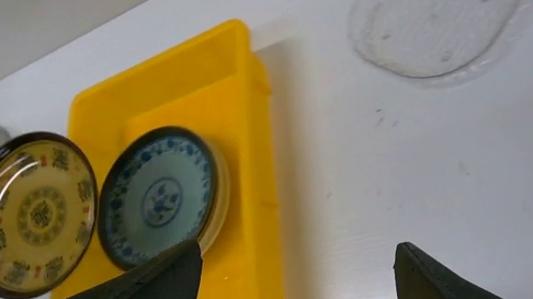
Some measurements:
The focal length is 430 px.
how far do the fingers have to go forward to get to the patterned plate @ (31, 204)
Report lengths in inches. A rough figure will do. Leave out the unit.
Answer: 6
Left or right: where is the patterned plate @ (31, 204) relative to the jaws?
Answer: left
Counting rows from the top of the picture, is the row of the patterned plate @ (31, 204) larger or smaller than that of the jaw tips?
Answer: smaller
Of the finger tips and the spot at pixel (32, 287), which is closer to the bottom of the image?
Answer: the spot at pixel (32, 287)
